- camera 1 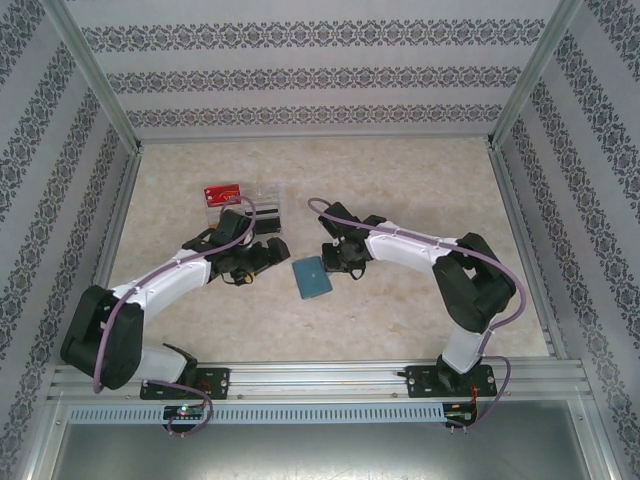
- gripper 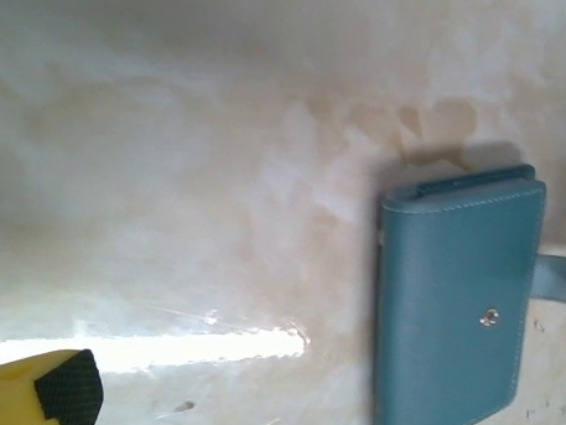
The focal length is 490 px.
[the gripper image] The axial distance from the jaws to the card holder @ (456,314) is 3.0 in.
